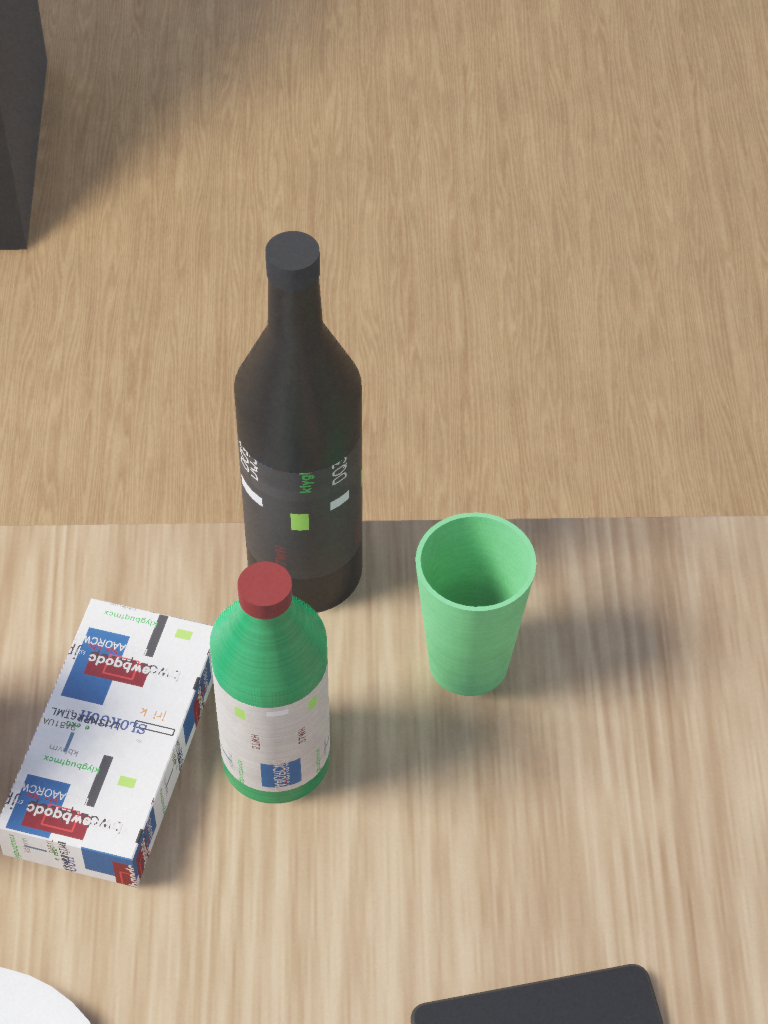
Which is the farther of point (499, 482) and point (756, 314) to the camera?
point (756, 314)

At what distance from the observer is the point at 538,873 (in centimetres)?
126.8

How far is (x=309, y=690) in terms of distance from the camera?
120.9 centimetres

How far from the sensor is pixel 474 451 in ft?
7.559

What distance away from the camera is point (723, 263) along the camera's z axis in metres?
2.475

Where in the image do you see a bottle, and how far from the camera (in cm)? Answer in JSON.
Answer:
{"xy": [271, 688], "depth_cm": 119.0}

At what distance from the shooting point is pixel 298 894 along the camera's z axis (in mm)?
1259

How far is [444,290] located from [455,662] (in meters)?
1.192

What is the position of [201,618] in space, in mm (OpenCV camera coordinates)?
(-119, 69, 1377)

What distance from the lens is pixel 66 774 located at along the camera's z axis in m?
1.265

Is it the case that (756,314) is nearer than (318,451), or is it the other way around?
(318,451)

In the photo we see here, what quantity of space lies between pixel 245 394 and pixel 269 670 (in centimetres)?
16.7

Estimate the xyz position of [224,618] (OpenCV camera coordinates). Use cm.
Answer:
(-9.1, 6.1, 120.1)

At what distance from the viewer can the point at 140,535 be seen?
1417 mm

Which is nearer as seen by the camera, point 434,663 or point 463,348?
point 434,663

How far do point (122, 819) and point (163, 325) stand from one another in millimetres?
1232

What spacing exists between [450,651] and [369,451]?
1019mm

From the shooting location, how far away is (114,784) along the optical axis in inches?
49.67
